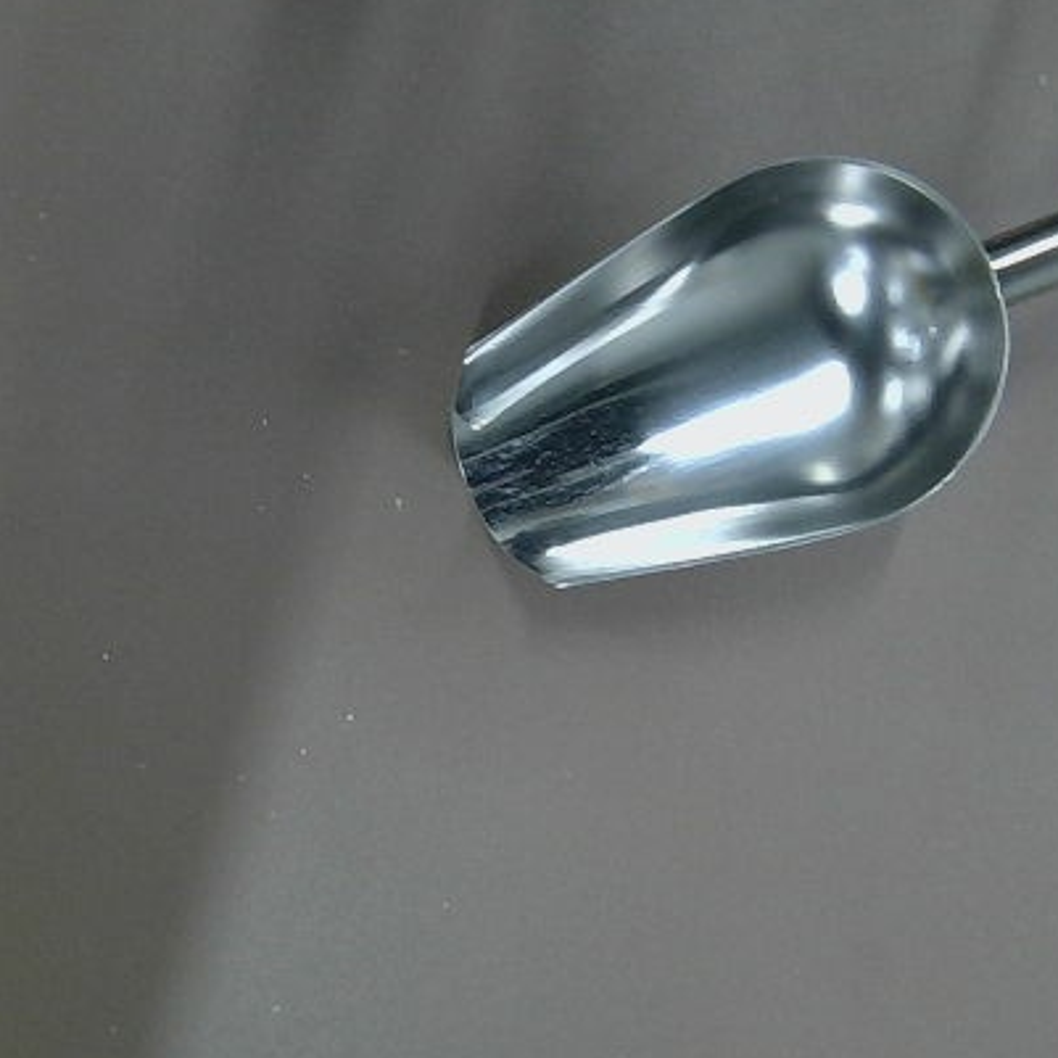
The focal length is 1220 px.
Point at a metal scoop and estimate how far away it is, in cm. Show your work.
Location: (732, 428)
Opposite edges: (852, 162), (959, 466)
Apparent size = √((959 - 852)² + (466 - 162)²) = 322 px
Physical size ≈ 8.3 cm
Depth = focal length · physical size / apparent size = 1220 · 8.3 / 322 = 31.4 cm
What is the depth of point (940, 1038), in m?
0.36
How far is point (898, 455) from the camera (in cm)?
32.8
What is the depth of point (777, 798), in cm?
35.5
